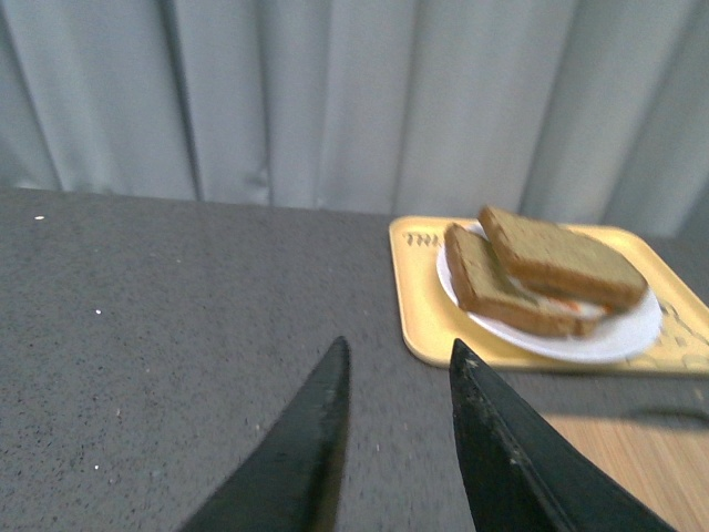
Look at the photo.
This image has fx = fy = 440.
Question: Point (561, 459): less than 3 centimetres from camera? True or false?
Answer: False

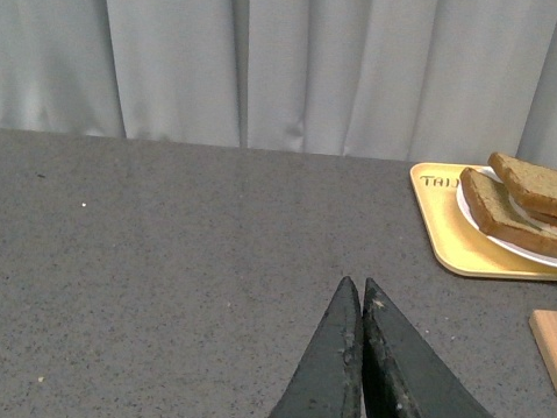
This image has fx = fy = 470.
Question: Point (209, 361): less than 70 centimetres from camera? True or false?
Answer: True

